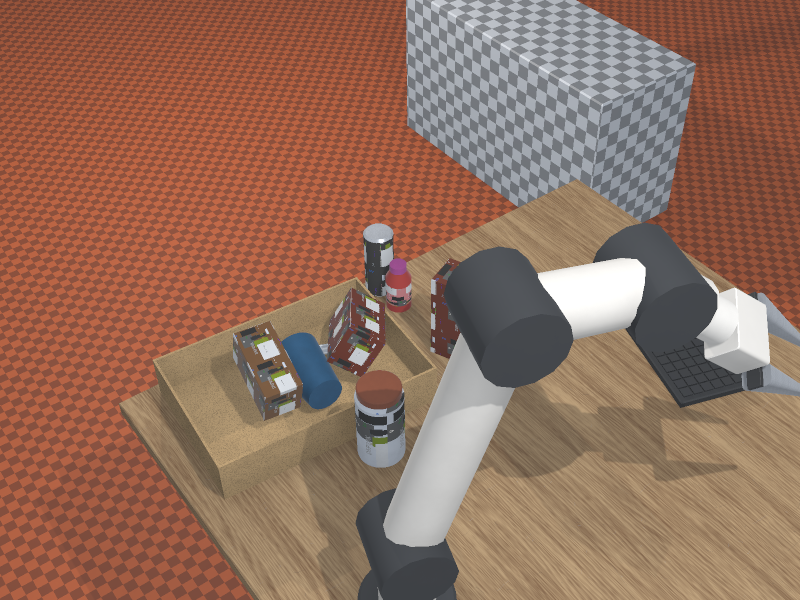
**How far does the surface at (521, 322) sit from the surface at (715, 332)?**
0.32 m

**Find the distance between the can at pixel (377, 257) and the camera.**
1.83 m

**distance the surface at (292, 331) and the can at pixel (377, 257)**
0.20 m

**Which is at a greater distance from the camera, the box at pixel (356, 332) or the surface at (715, 332)?**
The box at pixel (356, 332)

**Distance of the bottle at pixel (398, 286) from the lens?**
1.82 m

**Camera-to-cup at pixel (313, 370) range?**
1.65 m

**Which of these is closer to the viewer: the surface at (191, 427) or the surface at (521, 322)?**
The surface at (521, 322)

